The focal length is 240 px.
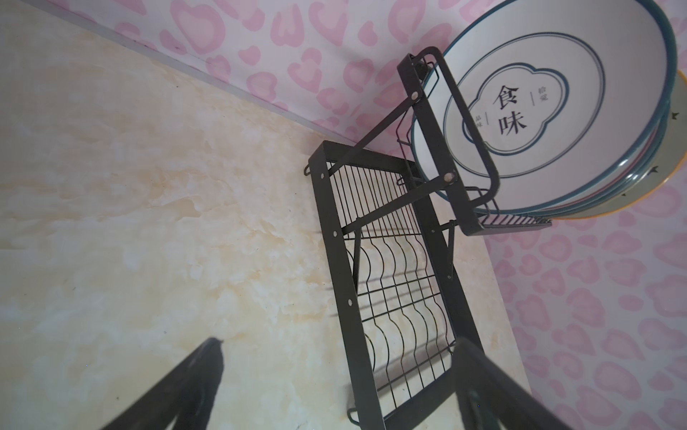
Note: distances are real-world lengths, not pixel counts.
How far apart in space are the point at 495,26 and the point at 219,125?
39.6 cm

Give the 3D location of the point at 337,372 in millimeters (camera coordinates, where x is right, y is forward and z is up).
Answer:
(5, 353, -216)

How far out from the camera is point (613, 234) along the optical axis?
0.603 meters

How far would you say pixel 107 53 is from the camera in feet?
1.091

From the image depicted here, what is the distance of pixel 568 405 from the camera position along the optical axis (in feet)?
2.012

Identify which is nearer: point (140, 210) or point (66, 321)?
point (66, 321)

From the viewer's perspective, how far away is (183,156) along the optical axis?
1.112 ft

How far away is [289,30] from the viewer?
38.5 cm

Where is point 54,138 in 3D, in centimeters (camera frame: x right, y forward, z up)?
(-31.2, 26.7, 8.0)

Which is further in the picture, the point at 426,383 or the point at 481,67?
the point at 426,383

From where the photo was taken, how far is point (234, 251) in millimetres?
332

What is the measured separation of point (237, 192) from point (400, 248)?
34.6cm

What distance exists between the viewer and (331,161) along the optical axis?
0.428 meters

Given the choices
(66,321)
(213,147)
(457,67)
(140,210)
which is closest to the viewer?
(66,321)

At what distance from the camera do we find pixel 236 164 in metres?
0.381

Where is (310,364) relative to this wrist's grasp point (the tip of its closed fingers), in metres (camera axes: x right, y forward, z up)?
(-0.032, 0.241, -0.144)

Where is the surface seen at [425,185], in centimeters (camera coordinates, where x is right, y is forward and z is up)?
(9.5, 24.8, 2.9)

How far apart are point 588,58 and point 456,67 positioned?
123 mm

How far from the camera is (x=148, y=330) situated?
25.5 cm

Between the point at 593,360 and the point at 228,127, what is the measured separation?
96.3 centimetres

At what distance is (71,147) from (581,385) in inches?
42.68

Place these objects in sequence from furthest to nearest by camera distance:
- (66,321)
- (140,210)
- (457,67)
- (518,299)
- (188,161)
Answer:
(518,299) → (188,161) → (457,67) → (140,210) → (66,321)

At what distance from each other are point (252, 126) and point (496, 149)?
37.3 cm

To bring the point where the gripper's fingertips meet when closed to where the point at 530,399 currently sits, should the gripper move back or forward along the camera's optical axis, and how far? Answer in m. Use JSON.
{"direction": "back", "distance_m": 0.031}

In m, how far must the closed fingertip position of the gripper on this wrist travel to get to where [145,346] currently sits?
0.260

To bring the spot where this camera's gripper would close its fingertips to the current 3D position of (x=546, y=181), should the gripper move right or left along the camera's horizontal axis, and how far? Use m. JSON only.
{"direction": "right", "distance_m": 0.221}
